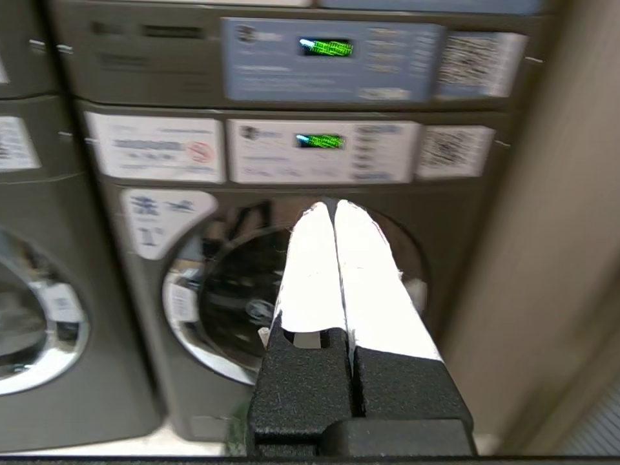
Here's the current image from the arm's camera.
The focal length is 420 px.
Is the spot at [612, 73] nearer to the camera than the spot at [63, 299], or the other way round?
the spot at [612, 73]

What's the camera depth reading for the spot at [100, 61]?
roughly 21.3 inches

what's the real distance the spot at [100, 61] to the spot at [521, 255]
roughly 30.4 inches

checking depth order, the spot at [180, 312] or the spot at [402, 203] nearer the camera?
the spot at [402, 203]

